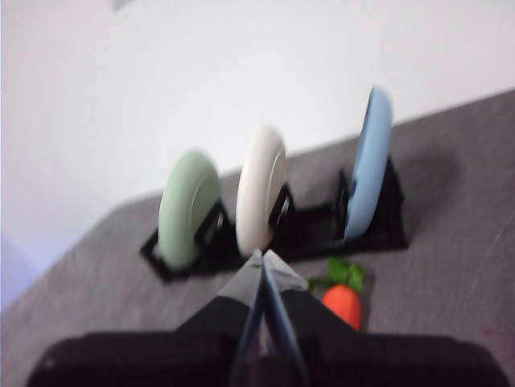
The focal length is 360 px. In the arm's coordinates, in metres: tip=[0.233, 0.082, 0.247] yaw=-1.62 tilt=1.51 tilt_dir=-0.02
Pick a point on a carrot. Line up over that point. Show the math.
Carrot: at (342, 303)
Where the gripper would land: below the picture
Offset right in the picture ≈ 0.011 m
Offset up in the picture ≈ 0.180 m
Picture right, in the arm's axes = (cos(yaw), sin(yaw)) = (cos(-1.62), sin(-1.62)) = (-0.049, -0.999)
Picture up, in the arm's axes = (-sin(yaw), cos(yaw)) = (0.999, -0.049)
Move = offset right × picture right + offset up × picture up = 0.011 × (-0.049, -0.999) + 0.180 × (0.999, -0.049) = (0.179, -0.020) m
Target = tip + move = (0.233, 0.082) + (0.179, -0.020) = (0.412, 0.062) m
Distance to move = √(0.179² + (-0.020)²) = 0.180 m
Lined up already (within 0.02 m)? 0.180 ≥ 0.02, so no
